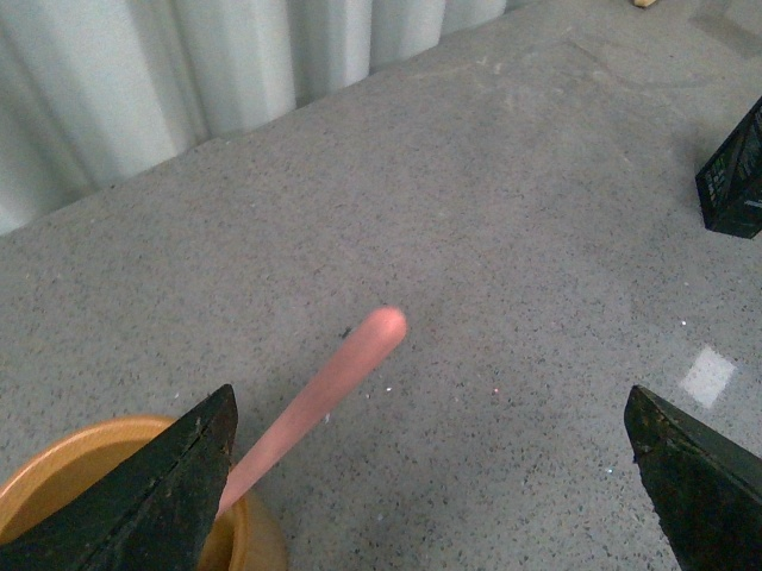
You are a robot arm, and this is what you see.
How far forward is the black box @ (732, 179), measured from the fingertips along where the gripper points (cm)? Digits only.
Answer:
32.2
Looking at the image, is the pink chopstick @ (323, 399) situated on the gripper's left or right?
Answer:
left
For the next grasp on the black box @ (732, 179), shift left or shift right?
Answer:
right
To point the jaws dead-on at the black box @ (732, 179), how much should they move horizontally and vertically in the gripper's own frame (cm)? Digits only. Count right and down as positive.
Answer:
29.2, 4.8
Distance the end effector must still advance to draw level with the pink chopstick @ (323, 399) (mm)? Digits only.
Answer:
8
